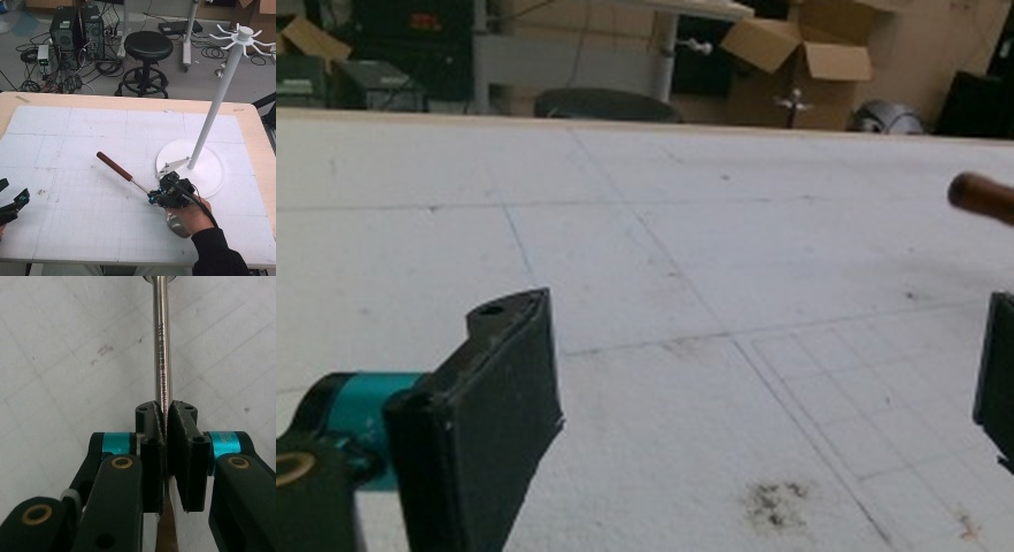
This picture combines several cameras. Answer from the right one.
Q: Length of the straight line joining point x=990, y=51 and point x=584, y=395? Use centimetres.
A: 378.6 cm.
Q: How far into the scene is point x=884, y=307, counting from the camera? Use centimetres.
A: 26.4 cm.
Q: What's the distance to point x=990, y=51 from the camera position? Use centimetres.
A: 317.7 cm.
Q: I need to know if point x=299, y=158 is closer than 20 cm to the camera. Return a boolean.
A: False
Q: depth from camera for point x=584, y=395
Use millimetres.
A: 194 mm.
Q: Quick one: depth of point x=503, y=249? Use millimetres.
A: 274 mm.
